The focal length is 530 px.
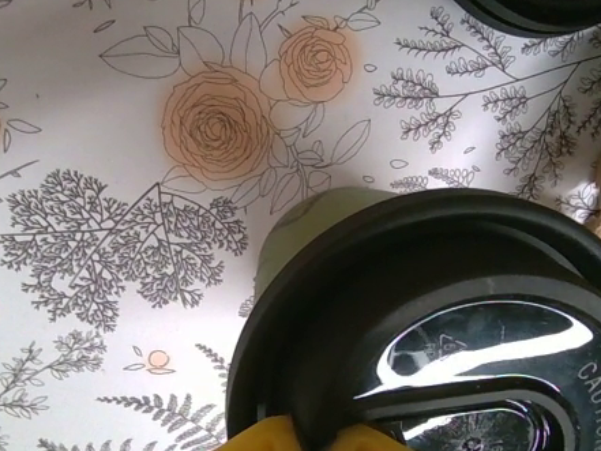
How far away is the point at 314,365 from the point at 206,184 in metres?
0.122

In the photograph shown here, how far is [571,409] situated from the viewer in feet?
0.308

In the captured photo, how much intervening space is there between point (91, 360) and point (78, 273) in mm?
35

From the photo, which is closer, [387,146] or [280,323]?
[280,323]

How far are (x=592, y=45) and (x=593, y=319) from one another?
165 mm

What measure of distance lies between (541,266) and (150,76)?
0.146 meters

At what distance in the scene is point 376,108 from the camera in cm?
20.0

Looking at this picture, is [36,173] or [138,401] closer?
[36,173]

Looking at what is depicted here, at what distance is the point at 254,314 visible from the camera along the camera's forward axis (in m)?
0.094

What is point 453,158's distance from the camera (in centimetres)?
20.9

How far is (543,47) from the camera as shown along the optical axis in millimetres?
207

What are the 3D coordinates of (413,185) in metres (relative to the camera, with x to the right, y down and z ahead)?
(0.044, -0.015, 0.209)

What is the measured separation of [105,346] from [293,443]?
140mm

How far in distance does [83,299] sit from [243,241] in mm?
62

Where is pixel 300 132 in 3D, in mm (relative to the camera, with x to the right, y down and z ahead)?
(0, -34, 197)

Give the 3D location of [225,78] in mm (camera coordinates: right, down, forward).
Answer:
(-26, -51, 189)

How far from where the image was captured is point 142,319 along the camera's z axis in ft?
0.655

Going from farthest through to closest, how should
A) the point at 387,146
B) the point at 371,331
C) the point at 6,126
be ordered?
1. the point at 387,146
2. the point at 6,126
3. the point at 371,331

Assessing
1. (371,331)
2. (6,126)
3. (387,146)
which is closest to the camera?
(371,331)

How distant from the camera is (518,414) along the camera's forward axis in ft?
0.311

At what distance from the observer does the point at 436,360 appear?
0.284 ft

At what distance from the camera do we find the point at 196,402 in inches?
8.27

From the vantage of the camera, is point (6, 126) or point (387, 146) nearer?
point (6, 126)
